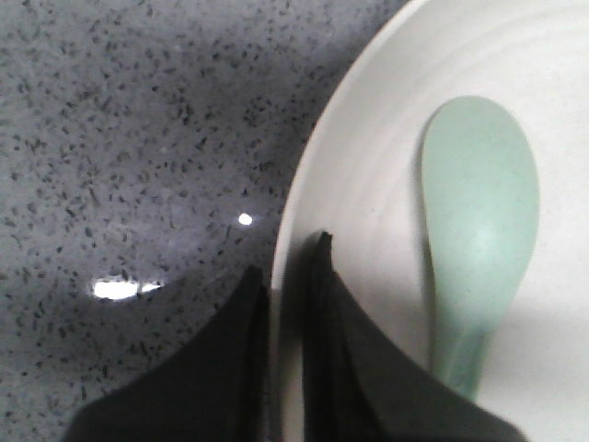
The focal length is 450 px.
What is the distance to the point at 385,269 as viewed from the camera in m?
0.145

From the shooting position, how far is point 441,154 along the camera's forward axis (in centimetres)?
14.5

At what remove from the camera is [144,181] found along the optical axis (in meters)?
0.136

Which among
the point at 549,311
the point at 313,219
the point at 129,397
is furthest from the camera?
the point at 549,311

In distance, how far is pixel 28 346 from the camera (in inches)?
5.17

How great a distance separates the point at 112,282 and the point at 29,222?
29mm

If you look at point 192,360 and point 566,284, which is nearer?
point 192,360

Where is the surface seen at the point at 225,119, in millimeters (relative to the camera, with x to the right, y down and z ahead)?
(-21, -25, 138)

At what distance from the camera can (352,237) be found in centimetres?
13.9

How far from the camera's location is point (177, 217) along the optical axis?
0.136 meters

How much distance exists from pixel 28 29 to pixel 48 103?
0.023 m

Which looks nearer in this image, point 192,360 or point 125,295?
point 192,360

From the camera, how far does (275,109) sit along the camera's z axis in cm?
14.0

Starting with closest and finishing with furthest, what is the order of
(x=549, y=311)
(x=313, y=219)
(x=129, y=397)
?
(x=129, y=397) → (x=313, y=219) → (x=549, y=311)

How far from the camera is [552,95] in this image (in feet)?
0.490

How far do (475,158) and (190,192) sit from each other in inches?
3.58

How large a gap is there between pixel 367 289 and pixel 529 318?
5.7 centimetres

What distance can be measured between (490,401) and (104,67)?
0.161 m

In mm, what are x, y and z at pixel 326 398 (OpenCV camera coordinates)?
(6, 37, 84)

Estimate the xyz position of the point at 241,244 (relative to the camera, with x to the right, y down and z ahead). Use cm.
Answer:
(-1.6, 1.3, 13.7)

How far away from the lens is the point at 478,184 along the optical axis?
0.146 m

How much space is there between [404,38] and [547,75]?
0.193 ft
